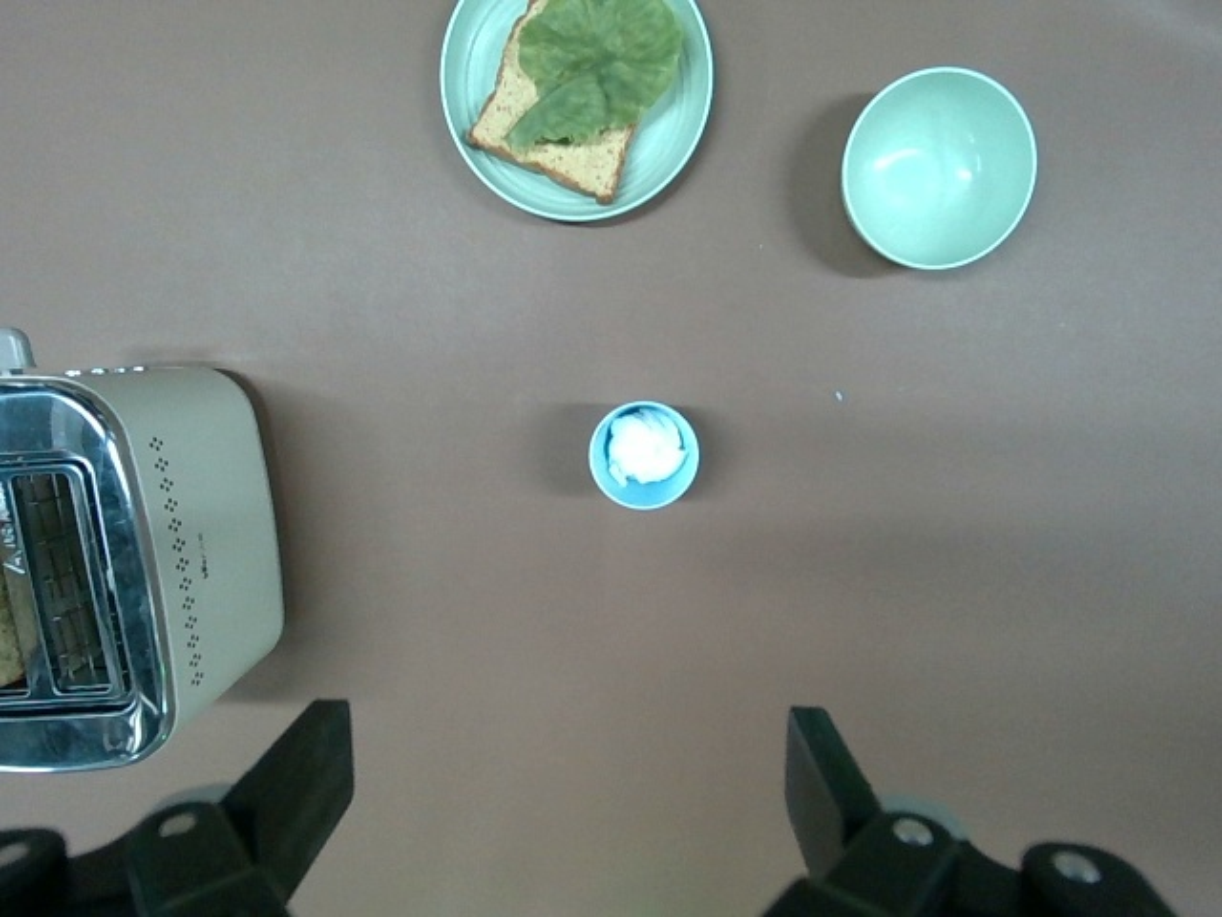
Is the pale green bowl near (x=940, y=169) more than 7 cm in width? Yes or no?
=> Yes
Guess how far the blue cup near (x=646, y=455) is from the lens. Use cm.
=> 57.9 cm
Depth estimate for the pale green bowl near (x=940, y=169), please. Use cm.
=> 55.0 cm
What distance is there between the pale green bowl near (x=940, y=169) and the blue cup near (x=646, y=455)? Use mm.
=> 308 mm
